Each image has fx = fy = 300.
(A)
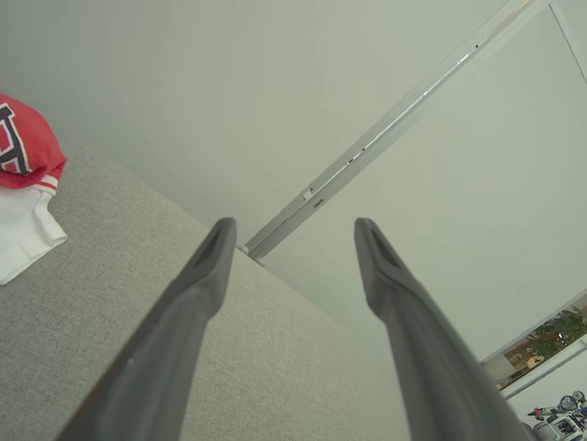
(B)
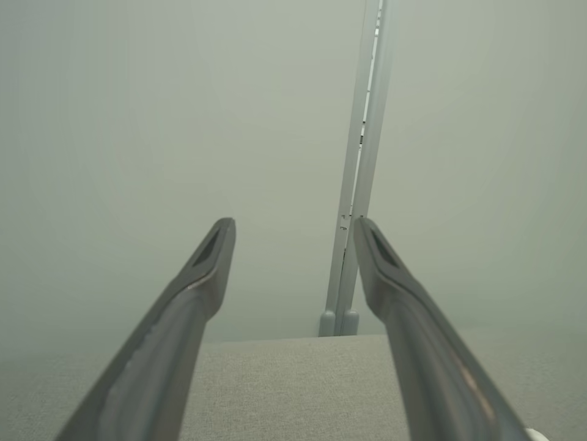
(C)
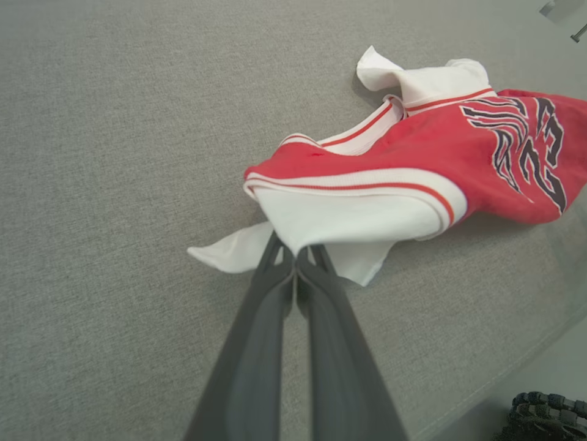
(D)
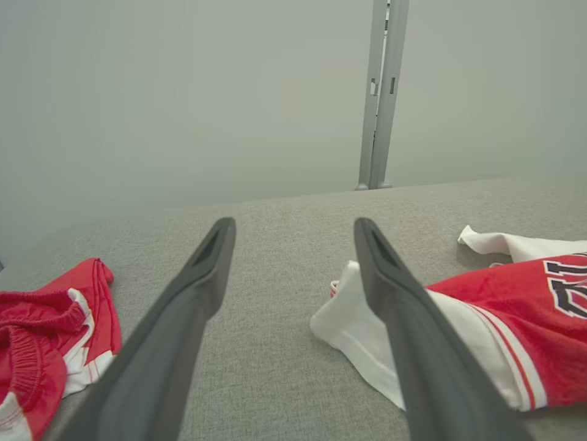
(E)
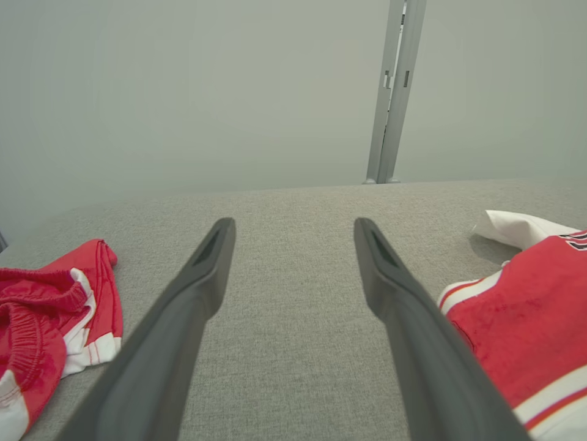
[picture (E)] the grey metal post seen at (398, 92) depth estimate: 673 millimeters
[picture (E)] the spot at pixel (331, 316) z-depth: 241 millimeters
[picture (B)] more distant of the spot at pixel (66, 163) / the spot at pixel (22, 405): The spot at pixel (66, 163)
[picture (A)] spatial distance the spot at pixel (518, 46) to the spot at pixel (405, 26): 308 millimeters
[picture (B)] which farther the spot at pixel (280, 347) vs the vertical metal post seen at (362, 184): The vertical metal post seen at (362, 184)
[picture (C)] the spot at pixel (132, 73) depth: 242 millimeters
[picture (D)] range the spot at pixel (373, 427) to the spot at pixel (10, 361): 245 millimeters
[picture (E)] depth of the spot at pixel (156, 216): 375 millimeters
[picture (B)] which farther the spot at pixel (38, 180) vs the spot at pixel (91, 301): The spot at pixel (91, 301)
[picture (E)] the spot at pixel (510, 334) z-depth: 184 millimeters
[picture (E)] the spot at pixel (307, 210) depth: 381 millimeters
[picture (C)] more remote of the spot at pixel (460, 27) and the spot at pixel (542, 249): The spot at pixel (460, 27)
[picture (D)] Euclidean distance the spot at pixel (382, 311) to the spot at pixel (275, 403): 151 millimeters
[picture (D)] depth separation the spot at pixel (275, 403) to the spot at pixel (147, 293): 84 millimeters
